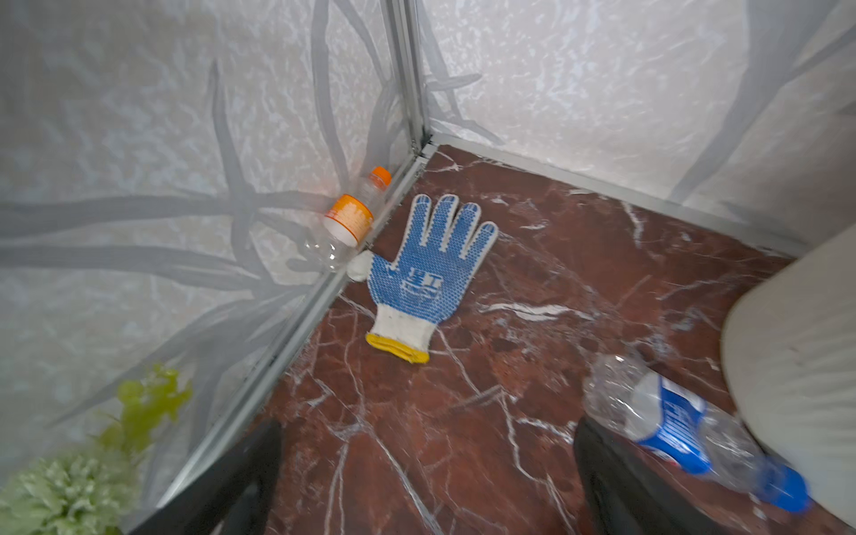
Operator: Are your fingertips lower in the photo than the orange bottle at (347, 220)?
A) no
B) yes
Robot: B)
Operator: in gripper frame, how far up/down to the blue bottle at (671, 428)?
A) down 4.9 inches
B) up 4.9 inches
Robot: A)
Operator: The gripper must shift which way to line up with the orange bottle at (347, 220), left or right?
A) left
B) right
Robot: A)
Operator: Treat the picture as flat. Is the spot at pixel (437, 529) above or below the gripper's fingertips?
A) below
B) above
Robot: A)
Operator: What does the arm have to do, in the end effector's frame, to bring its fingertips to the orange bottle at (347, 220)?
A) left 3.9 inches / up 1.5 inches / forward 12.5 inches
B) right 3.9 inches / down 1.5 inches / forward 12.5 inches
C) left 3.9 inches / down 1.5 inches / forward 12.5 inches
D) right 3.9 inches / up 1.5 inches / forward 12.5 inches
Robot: C)
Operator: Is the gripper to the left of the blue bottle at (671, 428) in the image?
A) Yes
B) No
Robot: A)
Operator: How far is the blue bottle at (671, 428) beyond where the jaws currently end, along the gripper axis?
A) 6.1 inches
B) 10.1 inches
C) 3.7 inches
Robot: C)
